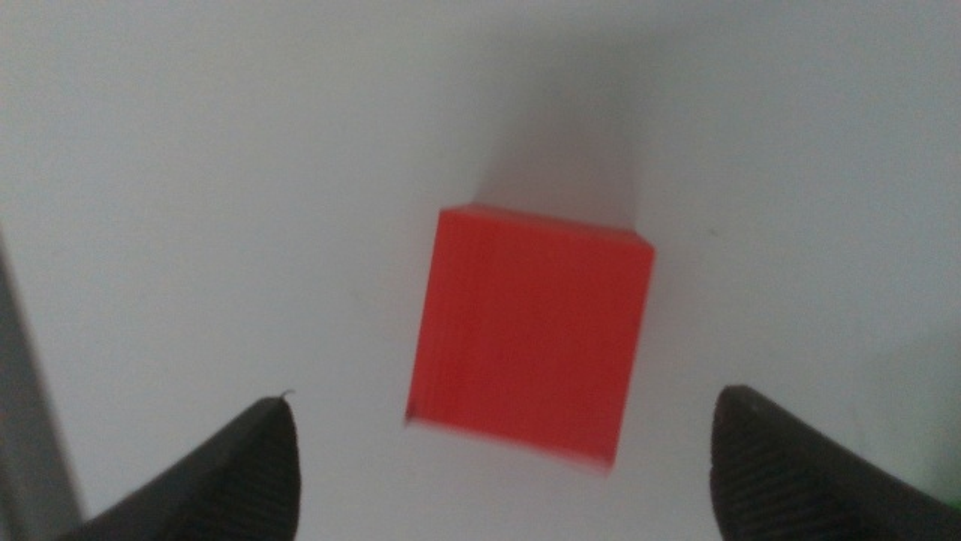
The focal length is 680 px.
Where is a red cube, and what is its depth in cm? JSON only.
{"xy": [538, 278], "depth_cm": 15.6}
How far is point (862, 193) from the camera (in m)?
0.188
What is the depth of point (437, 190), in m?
0.205
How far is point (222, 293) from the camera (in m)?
0.219
